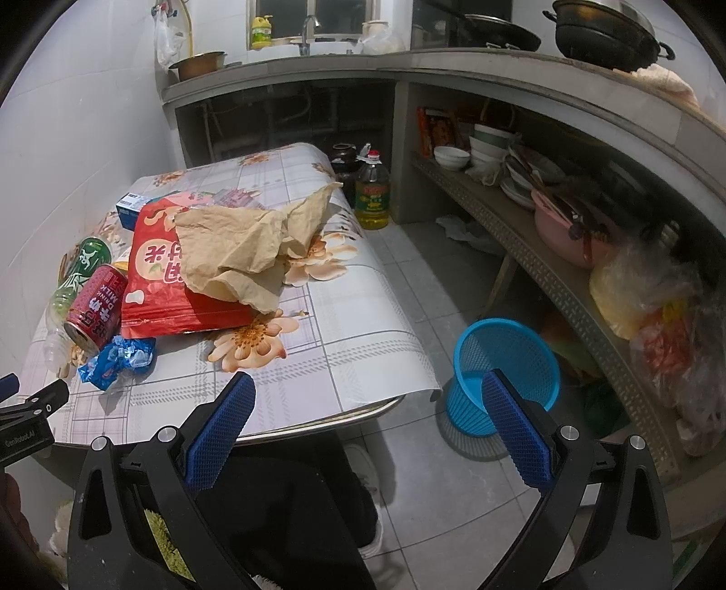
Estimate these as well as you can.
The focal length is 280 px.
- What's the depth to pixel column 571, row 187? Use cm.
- 57.7 centimetres.
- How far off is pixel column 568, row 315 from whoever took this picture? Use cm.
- 46.3 centimetres.
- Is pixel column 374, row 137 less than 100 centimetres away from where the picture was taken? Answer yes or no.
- No.
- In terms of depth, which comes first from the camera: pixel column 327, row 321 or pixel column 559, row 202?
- Pixel column 327, row 321.
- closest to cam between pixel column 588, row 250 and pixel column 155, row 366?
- Pixel column 155, row 366.
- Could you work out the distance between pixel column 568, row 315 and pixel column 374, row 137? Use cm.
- 136.5 centimetres.
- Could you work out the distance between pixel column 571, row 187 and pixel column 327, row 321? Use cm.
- 75.3 centimetres.
